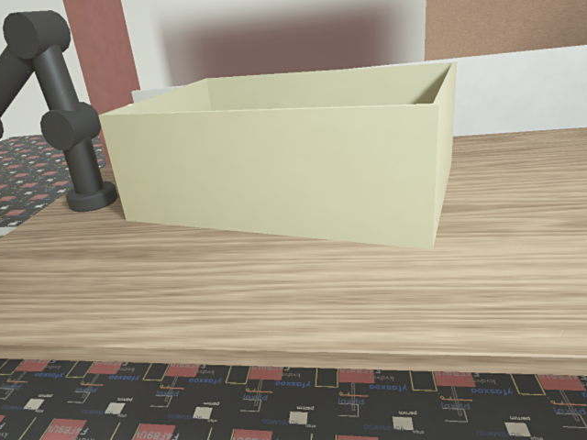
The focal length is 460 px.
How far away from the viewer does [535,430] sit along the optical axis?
1340 millimetres

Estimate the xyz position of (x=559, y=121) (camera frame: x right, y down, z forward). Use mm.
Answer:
(799, -297, 1442)

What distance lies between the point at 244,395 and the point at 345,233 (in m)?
0.981

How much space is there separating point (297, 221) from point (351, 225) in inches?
3.67

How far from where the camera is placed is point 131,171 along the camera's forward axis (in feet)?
2.850

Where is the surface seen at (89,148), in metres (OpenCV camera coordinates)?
(-0.448, -0.159, 0.977)

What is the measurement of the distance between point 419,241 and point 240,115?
34.5 cm

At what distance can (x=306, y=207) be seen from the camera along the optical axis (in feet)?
2.512

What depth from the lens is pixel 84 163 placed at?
3.202 ft

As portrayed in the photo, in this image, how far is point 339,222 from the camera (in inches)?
29.76

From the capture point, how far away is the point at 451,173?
1.003 metres

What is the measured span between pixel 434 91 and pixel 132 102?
1941mm

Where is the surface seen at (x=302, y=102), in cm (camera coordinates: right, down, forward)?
(2.0, -28.3, 110.2)

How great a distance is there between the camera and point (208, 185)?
818 millimetres

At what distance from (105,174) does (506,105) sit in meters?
1.201

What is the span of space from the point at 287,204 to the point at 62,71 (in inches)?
21.94

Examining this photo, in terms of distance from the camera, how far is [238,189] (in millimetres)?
798

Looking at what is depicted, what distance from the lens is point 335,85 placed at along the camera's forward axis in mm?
1059
